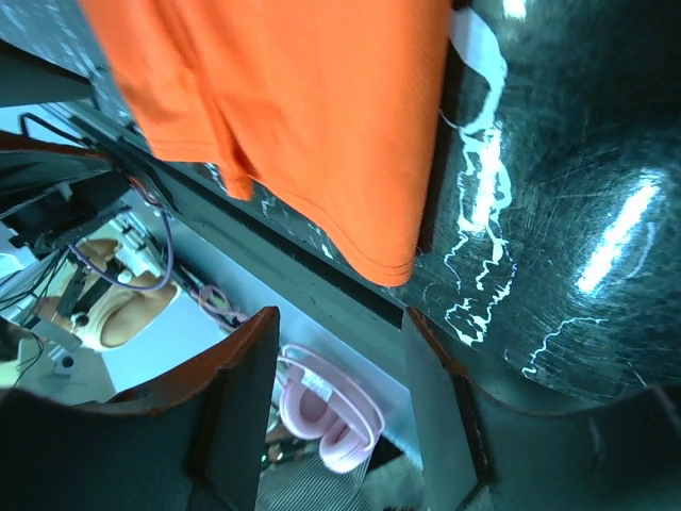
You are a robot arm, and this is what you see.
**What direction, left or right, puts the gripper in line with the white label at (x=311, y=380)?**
The answer is left.

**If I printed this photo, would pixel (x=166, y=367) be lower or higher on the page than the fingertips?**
In the photo, pixel (x=166, y=367) appears lower than the fingertips.

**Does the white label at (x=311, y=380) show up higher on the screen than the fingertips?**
No.

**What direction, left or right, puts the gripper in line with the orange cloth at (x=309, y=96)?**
The answer is left.

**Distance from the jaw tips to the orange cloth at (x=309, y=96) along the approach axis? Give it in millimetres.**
It's 71 millimetres.

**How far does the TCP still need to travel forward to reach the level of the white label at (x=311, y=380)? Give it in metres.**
It's 0.142 metres.

